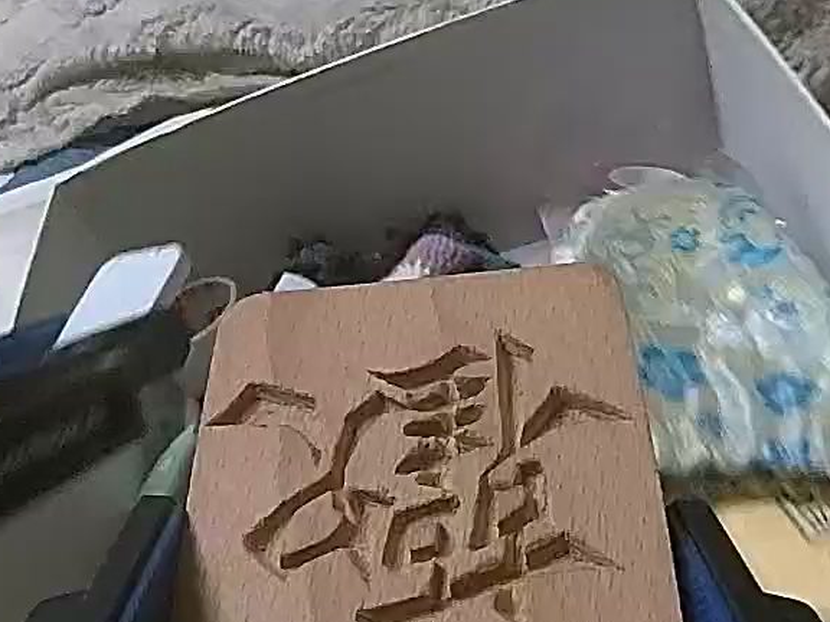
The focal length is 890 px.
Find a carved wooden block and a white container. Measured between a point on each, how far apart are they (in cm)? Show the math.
Carved wooden block: pixel (430, 559), depth ~ 10.4 cm
White container: pixel (509, 111), depth ~ 33.3 cm
Offset in the image plane ~ 10.4 cm
Depth offset = 33.3 - 10.4 = 22.9 cm
Straight-line distance = sqrt(offset in the image plane**2 + depth offset**2) = sqrt(10.4**2 + 22.9**2) = 25.2 cm
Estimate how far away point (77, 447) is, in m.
0.164
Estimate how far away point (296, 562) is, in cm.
10.5
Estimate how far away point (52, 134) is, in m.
0.545
